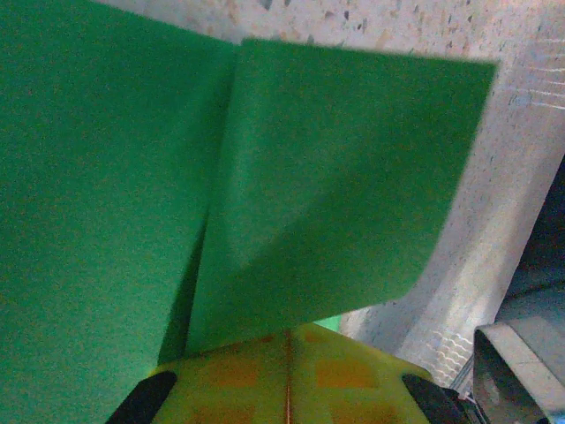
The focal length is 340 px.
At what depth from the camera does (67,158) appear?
1.75 inches

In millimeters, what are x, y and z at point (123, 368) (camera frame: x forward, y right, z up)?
(61, -29, -28)

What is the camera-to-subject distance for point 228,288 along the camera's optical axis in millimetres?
73

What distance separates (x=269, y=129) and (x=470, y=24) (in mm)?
96

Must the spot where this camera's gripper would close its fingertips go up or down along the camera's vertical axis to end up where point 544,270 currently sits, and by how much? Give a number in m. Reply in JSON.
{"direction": "down", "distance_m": 0.061}

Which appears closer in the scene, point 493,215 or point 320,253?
point 320,253

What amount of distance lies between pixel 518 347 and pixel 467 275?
168mm

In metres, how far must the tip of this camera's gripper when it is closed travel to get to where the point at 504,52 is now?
0.152

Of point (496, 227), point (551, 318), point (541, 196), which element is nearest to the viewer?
point (496, 227)

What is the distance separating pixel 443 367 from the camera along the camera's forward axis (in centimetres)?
33.6

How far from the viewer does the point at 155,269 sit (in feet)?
0.198

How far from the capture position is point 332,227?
0.090 metres

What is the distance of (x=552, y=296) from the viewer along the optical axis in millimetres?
544

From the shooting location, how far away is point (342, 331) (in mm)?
124

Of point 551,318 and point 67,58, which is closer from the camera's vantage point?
point 67,58

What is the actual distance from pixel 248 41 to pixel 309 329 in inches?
2.48

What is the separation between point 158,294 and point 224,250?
0.049 feet

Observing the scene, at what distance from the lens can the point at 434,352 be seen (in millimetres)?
273

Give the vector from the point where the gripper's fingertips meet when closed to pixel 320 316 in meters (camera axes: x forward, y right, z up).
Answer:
(0.009, 0.010, 0.003)

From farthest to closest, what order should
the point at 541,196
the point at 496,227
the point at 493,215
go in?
the point at 541,196 → the point at 496,227 → the point at 493,215

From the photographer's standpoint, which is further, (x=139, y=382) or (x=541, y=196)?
(x=541, y=196)

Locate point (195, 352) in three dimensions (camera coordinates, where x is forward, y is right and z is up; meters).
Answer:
(0.071, -0.018, -0.029)

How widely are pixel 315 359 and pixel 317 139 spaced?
0.045 metres

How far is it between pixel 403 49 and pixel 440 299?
0.182 metres

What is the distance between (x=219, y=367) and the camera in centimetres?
6.7

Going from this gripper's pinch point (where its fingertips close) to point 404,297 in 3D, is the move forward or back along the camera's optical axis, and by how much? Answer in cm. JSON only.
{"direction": "forward", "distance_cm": 7.2}

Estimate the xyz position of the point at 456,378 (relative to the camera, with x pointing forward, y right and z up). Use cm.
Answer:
(45.4, 23.3, -22.3)
